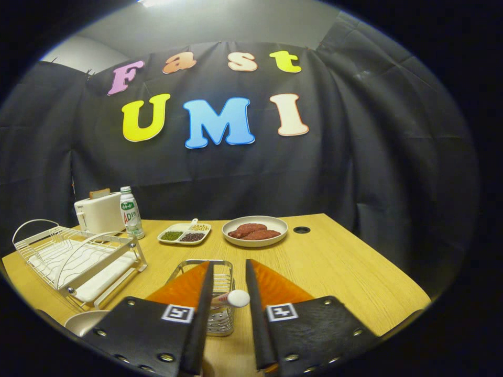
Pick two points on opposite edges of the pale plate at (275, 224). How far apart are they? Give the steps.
Real span ≈ 19.6 cm
Edge pixels: (222, 231), (286, 231)
Apparent span = 286 - 222 = 64 px
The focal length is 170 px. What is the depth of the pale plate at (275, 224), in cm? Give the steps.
Depth = focal length × real span / apparent span = 170 × 19.6 / 64 = 52.1 cm
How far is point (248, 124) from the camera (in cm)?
74.5
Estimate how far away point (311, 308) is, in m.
0.06
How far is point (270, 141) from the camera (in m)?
0.75
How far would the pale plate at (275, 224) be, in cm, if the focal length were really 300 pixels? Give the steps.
Depth = focal length × real span / apparent span = 300 × 19.6 / 64 = 91.9 cm
